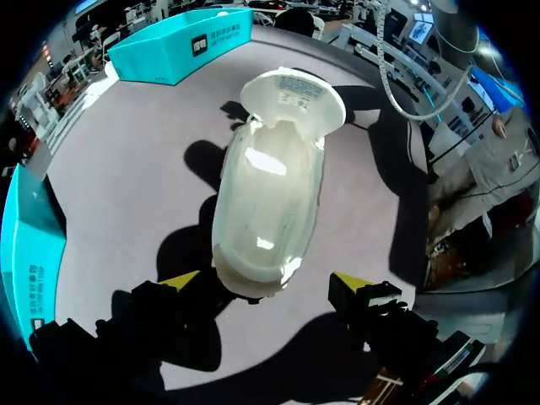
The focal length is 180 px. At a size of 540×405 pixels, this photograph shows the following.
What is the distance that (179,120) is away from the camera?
270 mm

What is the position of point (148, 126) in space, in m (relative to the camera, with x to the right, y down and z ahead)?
(-0.227, -0.151, 0.260)

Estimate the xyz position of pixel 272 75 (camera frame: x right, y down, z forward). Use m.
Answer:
(0.003, -0.083, 0.091)

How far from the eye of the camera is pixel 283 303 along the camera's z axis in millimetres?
201

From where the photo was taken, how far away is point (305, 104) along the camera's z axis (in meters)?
0.123

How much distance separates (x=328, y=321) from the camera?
19.7cm

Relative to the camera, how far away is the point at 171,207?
8.70 inches

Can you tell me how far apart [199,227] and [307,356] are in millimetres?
233

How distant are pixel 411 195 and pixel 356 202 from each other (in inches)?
6.25

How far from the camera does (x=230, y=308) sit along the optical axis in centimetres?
19.1

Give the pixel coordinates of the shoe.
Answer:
(271, 193)

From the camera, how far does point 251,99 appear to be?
117 millimetres

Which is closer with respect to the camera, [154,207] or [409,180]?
[154,207]

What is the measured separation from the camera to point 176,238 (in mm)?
210

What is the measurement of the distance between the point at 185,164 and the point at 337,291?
252 mm

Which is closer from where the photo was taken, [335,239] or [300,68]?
[335,239]

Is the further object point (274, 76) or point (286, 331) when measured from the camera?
point (286, 331)

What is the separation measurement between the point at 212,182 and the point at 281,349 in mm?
249
